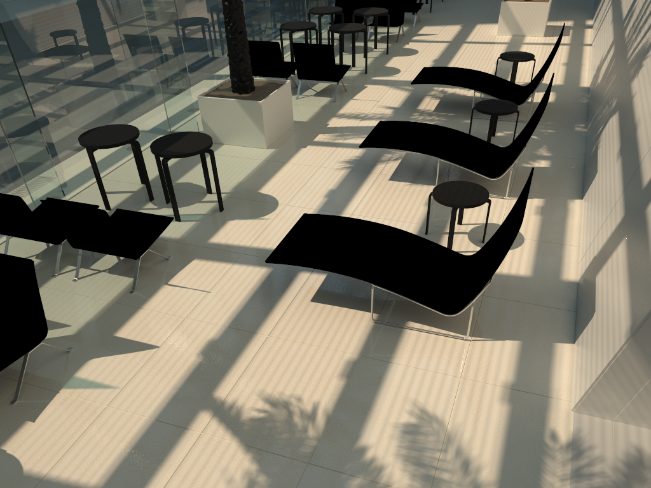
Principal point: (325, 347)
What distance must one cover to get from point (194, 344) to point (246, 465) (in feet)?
4.56

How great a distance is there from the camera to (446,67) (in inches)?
354

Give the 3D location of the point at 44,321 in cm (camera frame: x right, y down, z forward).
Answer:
(-223, -21, 439)

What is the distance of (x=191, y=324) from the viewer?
4913 millimetres

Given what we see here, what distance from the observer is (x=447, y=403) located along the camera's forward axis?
4.09m

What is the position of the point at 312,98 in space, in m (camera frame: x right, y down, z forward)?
(-0.22, -4.28, 9.53)

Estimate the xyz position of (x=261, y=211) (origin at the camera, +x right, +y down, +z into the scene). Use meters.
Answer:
(-0.74, -1.58, 6.46)

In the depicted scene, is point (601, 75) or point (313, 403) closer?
point (313, 403)

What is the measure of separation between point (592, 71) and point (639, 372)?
832 cm

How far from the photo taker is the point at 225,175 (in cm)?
726

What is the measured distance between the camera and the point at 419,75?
8782 mm

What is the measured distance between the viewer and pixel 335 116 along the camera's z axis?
8.79m

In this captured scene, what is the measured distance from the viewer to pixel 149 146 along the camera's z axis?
811 centimetres

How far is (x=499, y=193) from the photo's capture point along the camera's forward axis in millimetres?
6587

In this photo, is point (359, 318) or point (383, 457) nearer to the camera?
point (383, 457)

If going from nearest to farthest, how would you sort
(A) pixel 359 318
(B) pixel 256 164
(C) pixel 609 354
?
(C) pixel 609 354 → (A) pixel 359 318 → (B) pixel 256 164

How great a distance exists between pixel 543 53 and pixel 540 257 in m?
7.84

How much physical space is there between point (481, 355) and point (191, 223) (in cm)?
364

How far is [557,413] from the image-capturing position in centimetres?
397

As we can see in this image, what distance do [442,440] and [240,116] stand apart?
581cm

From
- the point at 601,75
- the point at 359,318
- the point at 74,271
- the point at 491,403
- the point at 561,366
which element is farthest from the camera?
the point at 601,75

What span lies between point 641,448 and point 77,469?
380 cm

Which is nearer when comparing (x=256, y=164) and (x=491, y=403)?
(x=491, y=403)
